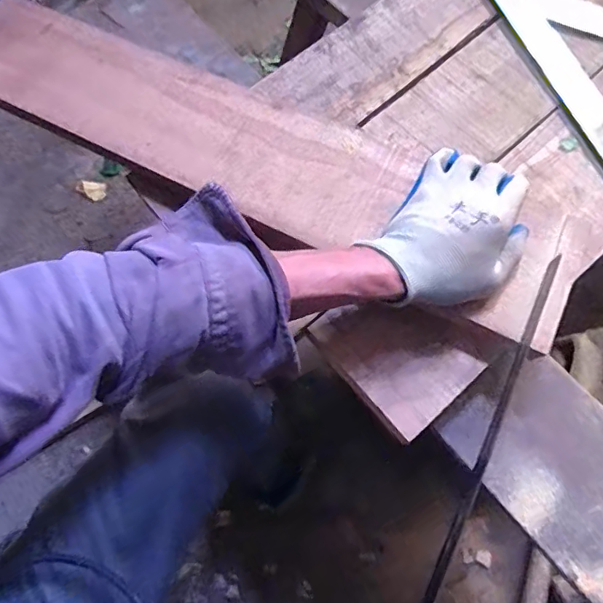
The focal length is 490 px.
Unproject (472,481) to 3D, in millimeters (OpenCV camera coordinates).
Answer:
(295, 308, 845)

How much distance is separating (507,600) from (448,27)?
85.1 cm

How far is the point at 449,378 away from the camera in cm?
43.1

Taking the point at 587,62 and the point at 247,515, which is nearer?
the point at 587,62

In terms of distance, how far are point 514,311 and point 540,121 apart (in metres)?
0.235

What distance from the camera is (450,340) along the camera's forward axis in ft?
1.429

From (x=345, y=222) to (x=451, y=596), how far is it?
703 millimetres

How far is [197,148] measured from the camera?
0.476m

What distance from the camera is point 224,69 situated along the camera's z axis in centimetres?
58.6

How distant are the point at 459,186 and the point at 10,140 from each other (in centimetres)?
104.9

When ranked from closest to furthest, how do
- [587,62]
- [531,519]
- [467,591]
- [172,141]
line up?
[531,519] → [172,141] → [587,62] → [467,591]

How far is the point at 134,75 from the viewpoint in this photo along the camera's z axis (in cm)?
50.6

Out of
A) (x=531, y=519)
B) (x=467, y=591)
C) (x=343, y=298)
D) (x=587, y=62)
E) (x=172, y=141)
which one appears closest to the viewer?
(x=343, y=298)

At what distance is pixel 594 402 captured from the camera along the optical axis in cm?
45.6

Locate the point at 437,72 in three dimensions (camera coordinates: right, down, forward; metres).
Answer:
(0.153, -0.259, 0.530)

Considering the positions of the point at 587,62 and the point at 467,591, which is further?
the point at 467,591

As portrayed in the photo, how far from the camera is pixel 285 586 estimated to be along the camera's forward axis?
839 mm

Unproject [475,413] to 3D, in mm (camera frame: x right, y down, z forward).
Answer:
(162, 103, 455)

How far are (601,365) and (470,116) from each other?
26.13 inches

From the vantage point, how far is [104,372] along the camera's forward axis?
0.293m

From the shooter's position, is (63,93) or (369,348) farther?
(63,93)

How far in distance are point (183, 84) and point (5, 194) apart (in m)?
0.845

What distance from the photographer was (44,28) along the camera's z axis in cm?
53.2
